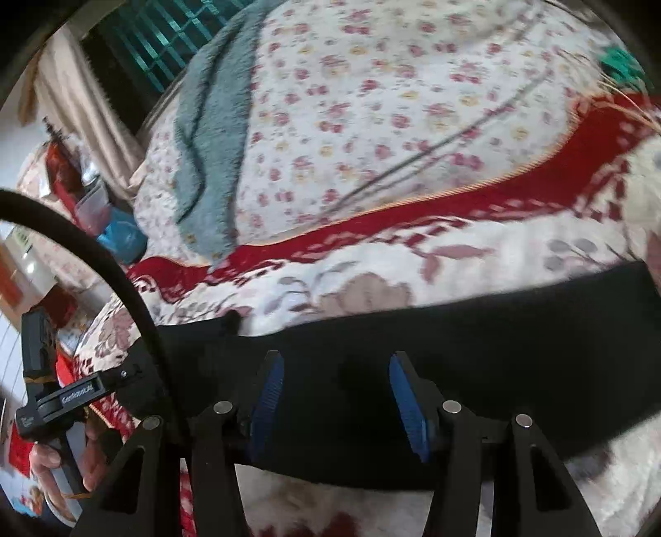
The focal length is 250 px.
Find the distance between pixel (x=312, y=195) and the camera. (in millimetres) 444 mm
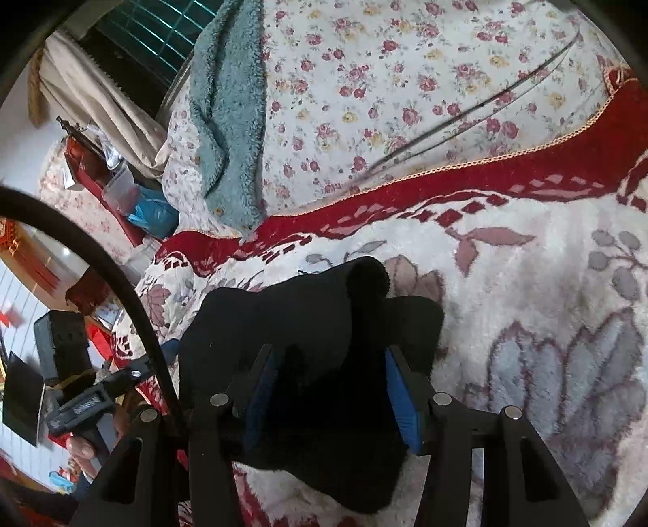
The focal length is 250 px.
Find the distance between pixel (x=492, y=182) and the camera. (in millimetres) 226 mm
